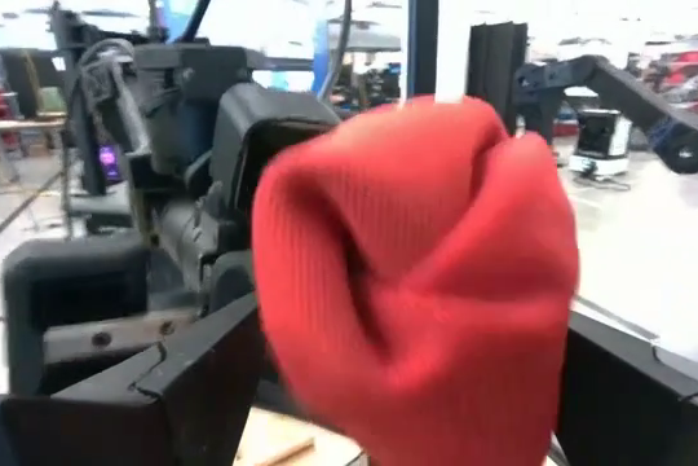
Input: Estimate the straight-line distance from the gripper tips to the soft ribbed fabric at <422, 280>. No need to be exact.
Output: Approximately 4 centimeters.
